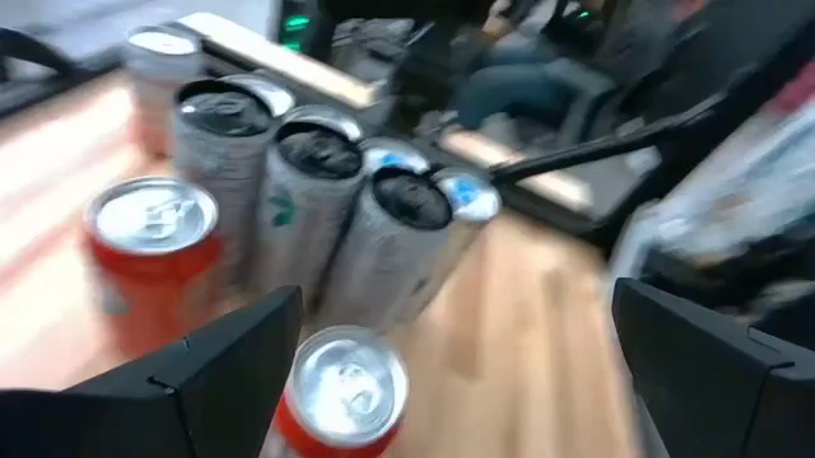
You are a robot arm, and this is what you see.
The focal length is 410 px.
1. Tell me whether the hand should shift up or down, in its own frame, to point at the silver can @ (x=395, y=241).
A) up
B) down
B
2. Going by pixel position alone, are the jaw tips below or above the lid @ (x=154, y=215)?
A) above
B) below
B
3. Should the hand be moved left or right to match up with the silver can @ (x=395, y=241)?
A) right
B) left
B
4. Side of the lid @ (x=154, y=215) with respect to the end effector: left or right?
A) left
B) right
A
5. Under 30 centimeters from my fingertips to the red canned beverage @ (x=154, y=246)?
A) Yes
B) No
A
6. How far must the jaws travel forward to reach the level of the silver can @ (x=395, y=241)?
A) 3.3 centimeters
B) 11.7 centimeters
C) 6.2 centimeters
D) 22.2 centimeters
B
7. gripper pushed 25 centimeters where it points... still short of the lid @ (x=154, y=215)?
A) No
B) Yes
A
